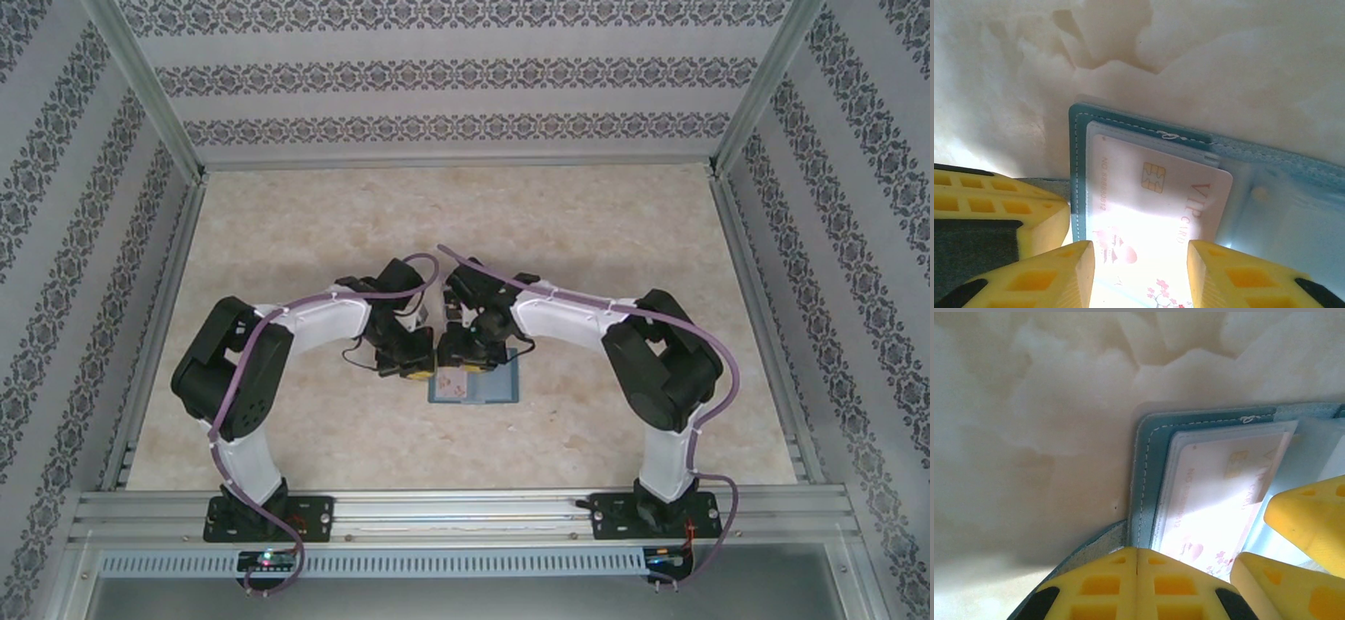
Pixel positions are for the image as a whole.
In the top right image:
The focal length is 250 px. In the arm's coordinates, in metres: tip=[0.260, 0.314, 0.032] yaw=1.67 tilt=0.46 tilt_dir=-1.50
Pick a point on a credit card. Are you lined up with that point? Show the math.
Credit card: at (1159, 193)
Where the gripper would land: (1157, 226)
Offset right in the image ≈ 0.001 m
Offset up in the image ≈ 0.017 m
Image right, in the arm's axes = (cos(yaw), sin(yaw)) = (cos(1.67), sin(1.67)) = (-0.099, 0.995)
Image up, in the arm's axes = (-sin(yaw), cos(yaw)) = (-0.995, -0.099)
Move = offset right × image right + offset up × image up = 0.001 × (-0.099, 0.995) + 0.017 × (-0.995, -0.099) = (-0.017, -0.001) m
Target = tip + move = (0.260, 0.314) + (-0.017, -0.001) = (0.243, 0.313) m
Length of the move = √((-0.017)² + (-0.001)²) = 0.017 m
Lined up (within 0.02 m)? 0.017 < 0.02, so yes
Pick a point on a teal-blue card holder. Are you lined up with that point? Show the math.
Teal-blue card holder: at (1078, 160)
Where the gripper would land: (1157, 226)
Offset right in the image ≈ -0.039 m
Offset up in the image ≈ 0.023 m
Image right, in the arm's axes = (cos(yaw), sin(yaw)) = (cos(1.67), sin(1.67)) = (-0.099, 0.995)
Image up, in the arm's axes = (-sin(yaw), cos(yaw)) = (-0.995, -0.099)
Move = offset right × image right + offset up × image up = -0.039 × (-0.099, 0.995) + 0.023 × (-0.995, -0.099) = (-0.019, -0.041) m
Target = tip + move = (0.260, 0.314) + (-0.019, -0.041) = (0.241, 0.273) m
Length of the move = √((-0.019)² + (-0.041)²) = 0.045 m
Lined up (within 0.02 m)? 0.045 ≥ 0.02, so no
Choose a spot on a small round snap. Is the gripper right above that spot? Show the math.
Small round snap: at (1262, 193)
Where the gripper would land: (1157, 226)
Offset right in the image ≈ 0.037 m
Offset up in the image ≈ 0.024 m
Image right, in the arm's axes = (cos(yaw), sin(yaw)) = (cos(1.67), sin(1.67)) = (-0.099, 0.995)
Image up, in the arm's axes = (-sin(yaw), cos(yaw)) = (-0.995, -0.099)
Move = offset right × image right + offset up × image up = 0.037 × (-0.099, 0.995) + 0.024 × (-0.995, -0.099) = (-0.028, 0.034) m
Target = tip + move = (0.260, 0.314) + (-0.028, 0.034) = (0.232, 0.348) m
Length of the move = √((-0.028)² + 0.034²) = 0.044 m
Lined up (within 0.02 m)? 0.044 ≥ 0.02, so no
